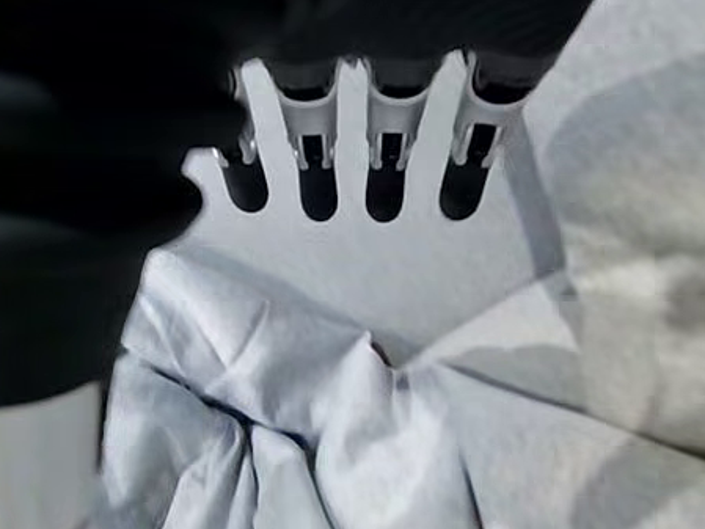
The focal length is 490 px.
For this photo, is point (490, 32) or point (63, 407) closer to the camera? point (63, 407)
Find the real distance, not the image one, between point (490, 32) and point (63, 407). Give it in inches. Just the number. 3
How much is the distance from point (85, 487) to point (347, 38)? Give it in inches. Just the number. 3
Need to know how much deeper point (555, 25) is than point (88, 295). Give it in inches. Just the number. 1
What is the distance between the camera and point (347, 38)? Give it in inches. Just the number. 3
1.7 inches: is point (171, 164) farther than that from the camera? yes
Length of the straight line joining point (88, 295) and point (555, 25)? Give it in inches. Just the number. 3
